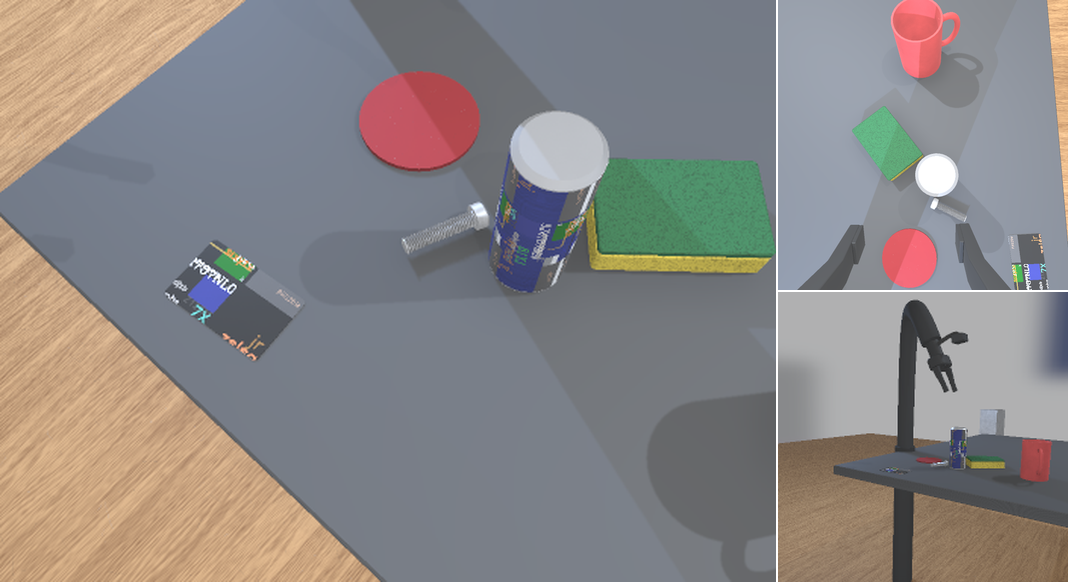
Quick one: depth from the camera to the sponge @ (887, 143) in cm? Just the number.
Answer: 38.0
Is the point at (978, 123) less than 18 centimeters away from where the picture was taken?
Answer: no
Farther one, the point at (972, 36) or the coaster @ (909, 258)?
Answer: point at (972, 36)
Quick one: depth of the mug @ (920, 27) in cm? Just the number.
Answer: 39.8
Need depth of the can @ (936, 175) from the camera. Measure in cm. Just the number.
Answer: 26.2
